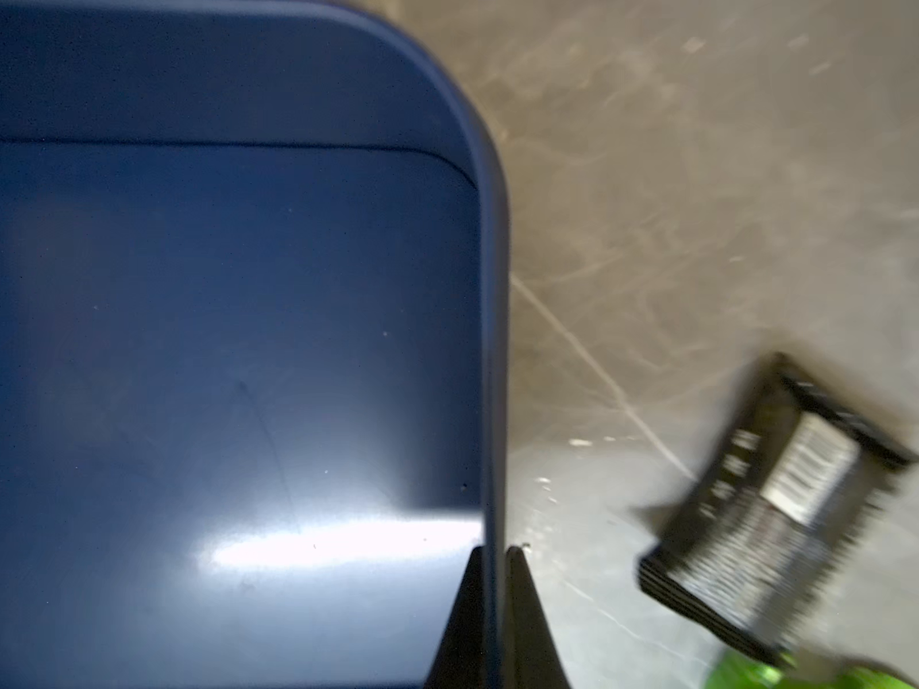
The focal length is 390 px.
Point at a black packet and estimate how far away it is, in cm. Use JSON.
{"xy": [805, 469], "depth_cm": 11.1}
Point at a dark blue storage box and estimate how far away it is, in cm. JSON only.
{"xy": [219, 213], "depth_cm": 11.8}
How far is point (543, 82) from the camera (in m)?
0.116
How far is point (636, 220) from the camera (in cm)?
11.9
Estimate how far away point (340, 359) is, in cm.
12.4
